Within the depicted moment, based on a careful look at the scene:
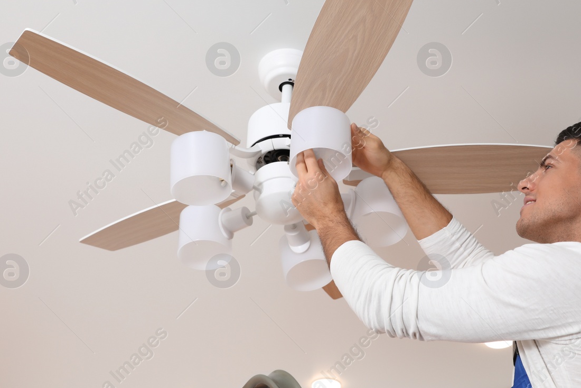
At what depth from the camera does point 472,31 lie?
1518 millimetres

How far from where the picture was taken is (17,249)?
2.30 m

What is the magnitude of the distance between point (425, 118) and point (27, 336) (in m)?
2.00

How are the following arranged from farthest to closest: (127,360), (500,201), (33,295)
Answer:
(127,360)
(33,295)
(500,201)

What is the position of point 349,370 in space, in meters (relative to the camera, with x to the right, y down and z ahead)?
(0.29, 0.86, 3.25)

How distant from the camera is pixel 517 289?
959 millimetres

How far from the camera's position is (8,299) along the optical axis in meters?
2.61

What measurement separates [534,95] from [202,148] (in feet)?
3.31

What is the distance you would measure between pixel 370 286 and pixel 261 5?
73 cm

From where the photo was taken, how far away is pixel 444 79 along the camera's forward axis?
1.65 m

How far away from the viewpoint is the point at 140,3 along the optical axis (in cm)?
144

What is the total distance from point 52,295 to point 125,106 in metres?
1.58

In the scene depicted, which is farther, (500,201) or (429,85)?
(500,201)

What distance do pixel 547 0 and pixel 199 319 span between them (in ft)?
6.18

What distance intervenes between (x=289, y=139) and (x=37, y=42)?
51cm

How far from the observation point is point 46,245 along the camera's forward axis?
2278mm

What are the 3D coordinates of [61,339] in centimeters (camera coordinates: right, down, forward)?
(-97, 61, 290)

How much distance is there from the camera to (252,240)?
221 centimetres

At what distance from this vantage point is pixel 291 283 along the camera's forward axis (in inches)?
53.6

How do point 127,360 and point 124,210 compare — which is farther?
point 127,360

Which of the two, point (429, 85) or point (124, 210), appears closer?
point (429, 85)

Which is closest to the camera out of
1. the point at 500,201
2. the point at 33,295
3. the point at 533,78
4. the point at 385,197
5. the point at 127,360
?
the point at 385,197

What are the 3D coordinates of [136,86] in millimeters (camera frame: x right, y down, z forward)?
(-262, -183, 1137)
